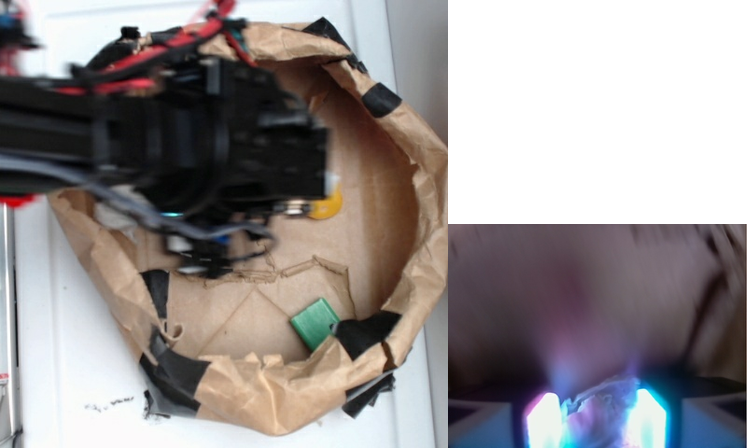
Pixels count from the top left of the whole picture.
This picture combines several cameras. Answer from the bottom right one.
Prompt: Straight-line distance, point column 513, row 323 to point column 667, row 305? I need it in millimetres. Just the number.
Response: 74

Prompt: Please tell me the depth of point column 690, row 292 as seen from the camera. I need it in millimetres. Just the number.
Response: 73

Prompt: Can you tell how far point column 454, row 310 is from the camera? I need it in millimetres. Just the number.
Response: 69

Prompt: Is the gap between the camera and point column 521, row 249 smaller than 150 mm?
Response: Yes

Prompt: What is the depth value of point column 721, row 326? I need it in millimetres. Just the number.
Response: 77

Prompt: What is the distance between the camera and point column 513, row 323? I need it in millimetres. Just the number.
Response: 72

Prompt: How much distance lies between point column 721, row 326 and point column 690, row 292, point to point? I need it in millimetres. Just the number.
Response: 27

